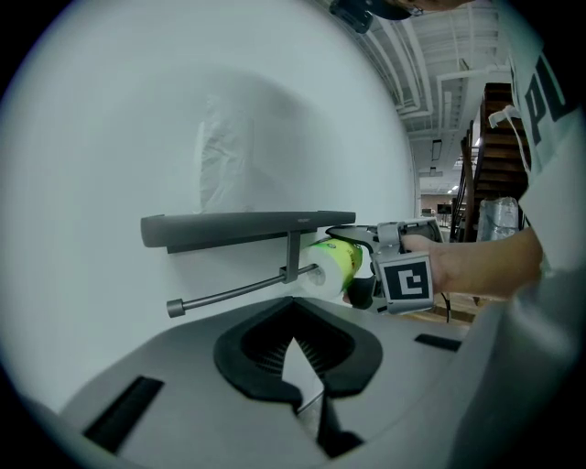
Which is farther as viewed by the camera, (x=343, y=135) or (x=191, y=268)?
(x=343, y=135)

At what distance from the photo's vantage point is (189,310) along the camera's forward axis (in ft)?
0.525

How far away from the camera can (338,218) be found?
0.198 metres

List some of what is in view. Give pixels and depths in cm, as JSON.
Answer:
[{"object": "holder bar", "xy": [233, 294], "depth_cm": 13.2}]

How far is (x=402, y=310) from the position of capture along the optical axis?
5.04 inches

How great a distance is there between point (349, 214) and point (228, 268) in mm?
214

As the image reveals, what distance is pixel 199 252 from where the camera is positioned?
16.7 cm

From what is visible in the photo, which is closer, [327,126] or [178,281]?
[178,281]

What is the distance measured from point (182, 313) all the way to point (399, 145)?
180.1cm

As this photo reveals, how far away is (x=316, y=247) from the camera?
0.207 metres

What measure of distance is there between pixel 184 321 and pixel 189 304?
0.356 feet

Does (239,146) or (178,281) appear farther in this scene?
(178,281)

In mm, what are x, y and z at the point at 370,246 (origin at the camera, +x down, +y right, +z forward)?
(22, 124, 207)

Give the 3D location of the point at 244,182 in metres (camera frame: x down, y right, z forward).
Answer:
(-0.045, -0.043, 0.114)

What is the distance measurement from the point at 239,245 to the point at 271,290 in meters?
0.110

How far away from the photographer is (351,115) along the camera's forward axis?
386 millimetres

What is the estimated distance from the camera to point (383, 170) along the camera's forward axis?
0.634 meters

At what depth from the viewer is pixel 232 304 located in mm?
204
